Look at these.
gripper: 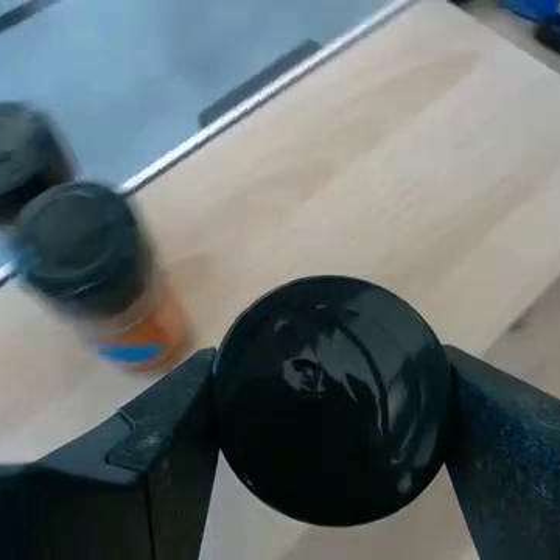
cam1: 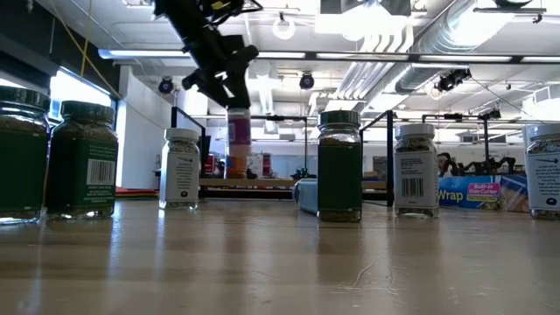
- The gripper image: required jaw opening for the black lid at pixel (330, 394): 0.041 metres
